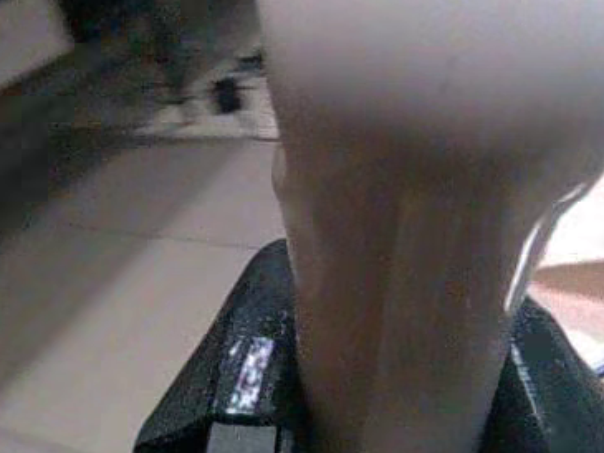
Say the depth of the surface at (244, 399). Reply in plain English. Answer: The surface at (244, 399) appears at a camera distance of 6.2 centimetres.
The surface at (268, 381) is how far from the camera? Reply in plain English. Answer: The surface at (268, 381) is at a depth of 6.3 centimetres.
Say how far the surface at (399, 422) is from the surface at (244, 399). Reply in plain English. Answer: The distance separating the surface at (399, 422) and the surface at (244, 399) is roughly 1.4 centimetres.
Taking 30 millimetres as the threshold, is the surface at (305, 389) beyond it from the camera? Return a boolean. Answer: True
